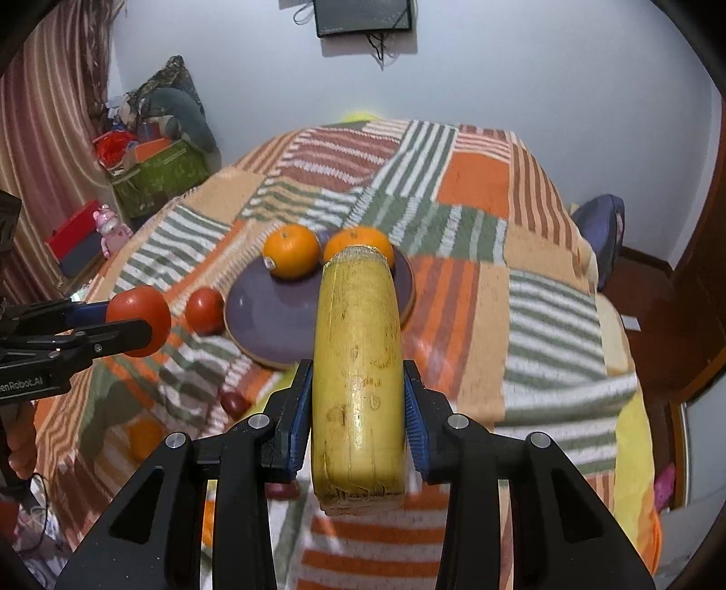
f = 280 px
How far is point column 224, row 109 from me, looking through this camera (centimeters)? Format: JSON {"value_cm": 112.8}
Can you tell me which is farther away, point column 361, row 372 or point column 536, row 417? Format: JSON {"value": "point column 536, row 417"}
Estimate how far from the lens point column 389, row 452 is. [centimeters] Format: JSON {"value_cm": 8.0}
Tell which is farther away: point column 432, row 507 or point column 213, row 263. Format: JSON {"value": "point column 213, row 263"}
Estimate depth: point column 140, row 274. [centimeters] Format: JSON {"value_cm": 32.4}
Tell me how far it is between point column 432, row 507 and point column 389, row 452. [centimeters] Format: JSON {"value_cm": 10.2}
